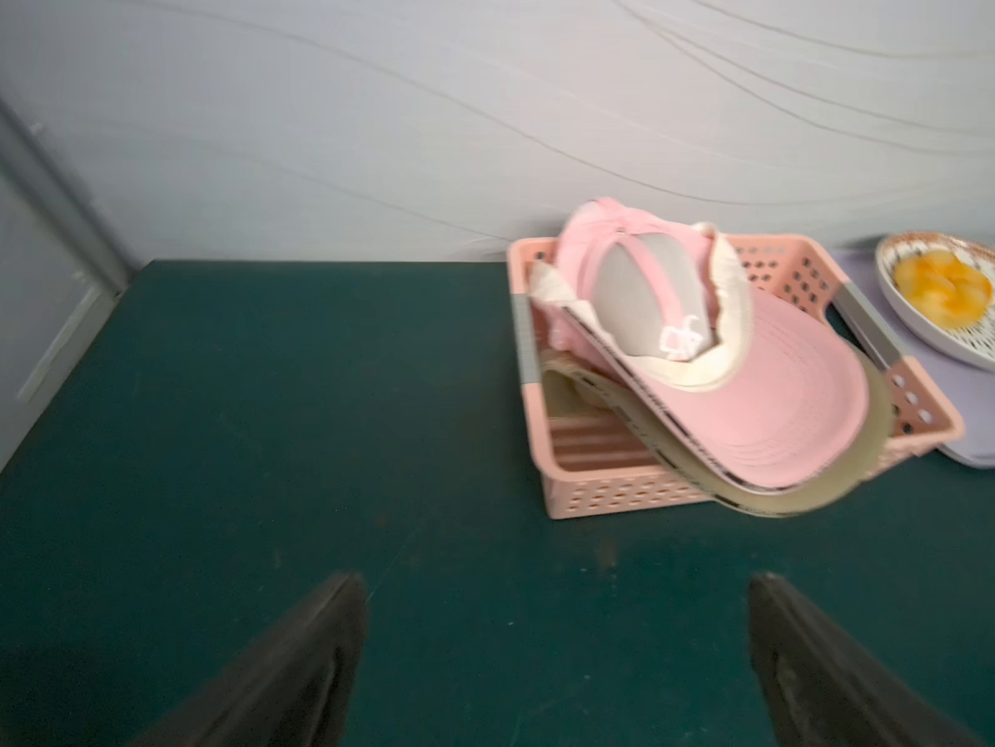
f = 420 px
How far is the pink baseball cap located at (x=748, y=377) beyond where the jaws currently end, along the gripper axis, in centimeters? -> 19.0 cm
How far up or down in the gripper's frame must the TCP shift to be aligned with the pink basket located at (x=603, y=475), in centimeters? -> Down by 8.0 cm
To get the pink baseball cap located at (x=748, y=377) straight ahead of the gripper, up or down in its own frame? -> Down
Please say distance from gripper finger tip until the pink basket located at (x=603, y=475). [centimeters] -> 15.5 cm
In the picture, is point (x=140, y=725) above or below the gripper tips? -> Below
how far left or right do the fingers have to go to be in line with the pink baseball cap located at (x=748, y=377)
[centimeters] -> Right by 13.4 cm
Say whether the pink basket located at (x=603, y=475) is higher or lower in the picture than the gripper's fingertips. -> Higher
